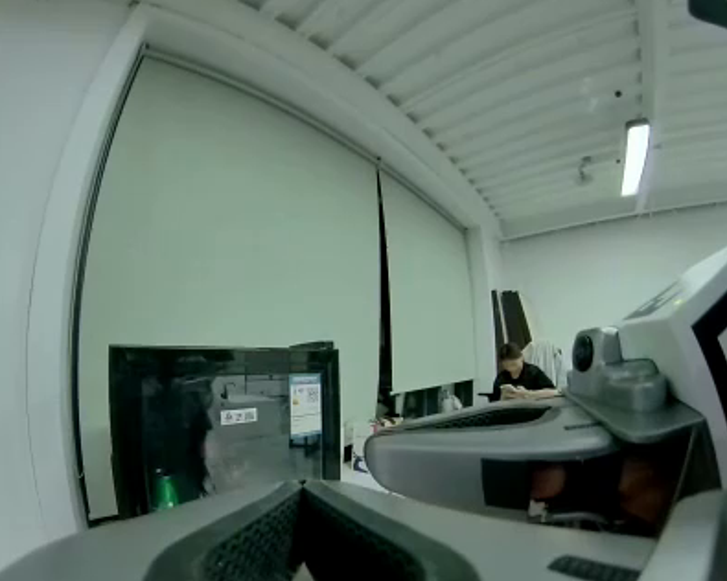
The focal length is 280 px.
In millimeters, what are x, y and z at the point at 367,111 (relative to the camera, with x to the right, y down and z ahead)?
(68, -1294, 1927)

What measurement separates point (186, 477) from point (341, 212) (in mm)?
1723

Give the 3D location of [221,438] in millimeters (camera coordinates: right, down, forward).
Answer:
(-223, 236, 364)

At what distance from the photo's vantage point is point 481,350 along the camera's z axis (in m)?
3.377

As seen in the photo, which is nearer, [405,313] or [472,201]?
[405,313]

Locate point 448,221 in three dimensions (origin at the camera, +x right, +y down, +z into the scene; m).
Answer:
(0.989, -0.812, 3.325)

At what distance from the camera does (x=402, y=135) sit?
2243 millimetres

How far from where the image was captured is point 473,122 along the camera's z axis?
7.729 ft

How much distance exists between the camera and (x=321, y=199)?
170.3 centimetres

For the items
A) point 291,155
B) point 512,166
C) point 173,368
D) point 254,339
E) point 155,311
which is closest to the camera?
point 173,368

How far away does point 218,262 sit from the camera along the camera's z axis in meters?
1.096

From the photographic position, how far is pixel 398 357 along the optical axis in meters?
2.057

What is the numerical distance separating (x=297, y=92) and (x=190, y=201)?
1060 mm

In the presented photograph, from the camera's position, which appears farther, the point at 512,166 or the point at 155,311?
the point at 512,166

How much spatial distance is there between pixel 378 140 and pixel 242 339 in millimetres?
1816

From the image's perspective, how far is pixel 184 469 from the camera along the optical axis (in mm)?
313

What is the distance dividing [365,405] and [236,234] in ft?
4.141

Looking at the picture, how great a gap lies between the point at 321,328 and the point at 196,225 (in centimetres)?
81.6

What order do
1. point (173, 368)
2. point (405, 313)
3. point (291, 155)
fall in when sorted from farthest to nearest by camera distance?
point (405, 313)
point (291, 155)
point (173, 368)

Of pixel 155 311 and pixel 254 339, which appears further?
pixel 254 339

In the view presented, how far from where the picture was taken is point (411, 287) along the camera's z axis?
7.772 feet

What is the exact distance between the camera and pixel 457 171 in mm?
3019

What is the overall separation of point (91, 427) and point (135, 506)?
2.054 feet
